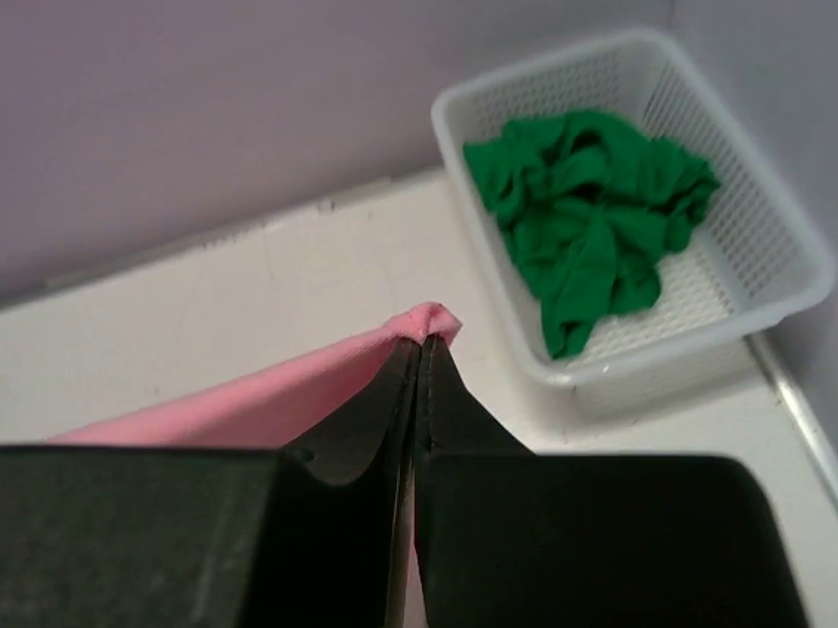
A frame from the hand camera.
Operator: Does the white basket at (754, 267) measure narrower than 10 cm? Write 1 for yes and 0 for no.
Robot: 0
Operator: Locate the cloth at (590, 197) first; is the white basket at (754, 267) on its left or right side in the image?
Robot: Right
